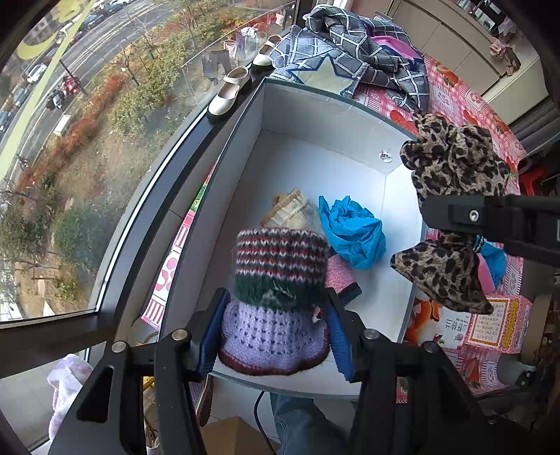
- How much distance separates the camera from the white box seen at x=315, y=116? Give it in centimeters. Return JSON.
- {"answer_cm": 22.4}
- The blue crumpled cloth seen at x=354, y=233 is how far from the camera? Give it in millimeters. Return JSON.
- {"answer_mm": 199}
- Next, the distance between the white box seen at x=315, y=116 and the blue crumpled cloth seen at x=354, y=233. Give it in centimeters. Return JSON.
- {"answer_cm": 14.6}
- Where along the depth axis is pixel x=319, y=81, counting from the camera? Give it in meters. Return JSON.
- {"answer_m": 0.282}
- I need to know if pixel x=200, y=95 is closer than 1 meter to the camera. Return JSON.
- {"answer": true}
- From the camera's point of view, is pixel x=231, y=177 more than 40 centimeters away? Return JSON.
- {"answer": false}
